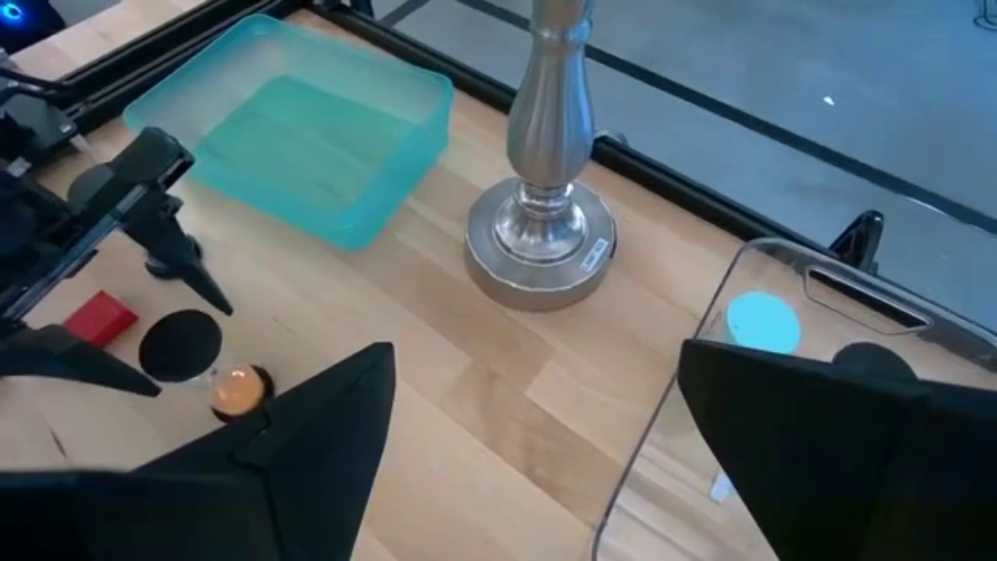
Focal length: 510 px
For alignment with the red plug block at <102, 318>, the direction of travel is left.
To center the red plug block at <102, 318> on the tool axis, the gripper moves 13 inches left and 5 inches down.
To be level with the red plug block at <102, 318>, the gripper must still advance 11 inches.
